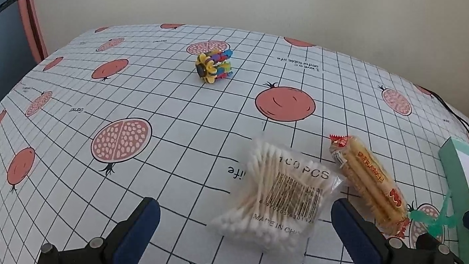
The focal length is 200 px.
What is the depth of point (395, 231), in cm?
10.7
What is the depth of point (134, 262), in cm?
6.7
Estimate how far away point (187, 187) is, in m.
0.152
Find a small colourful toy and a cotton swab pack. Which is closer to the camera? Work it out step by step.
Small colourful toy: at (212, 65), depth ≈ 22.5 cm
Cotton swab pack: at (286, 189), depth ≈ 12.4 cm
Compare the depths: 12.4 < 22.5
Answer: cotton swab pack
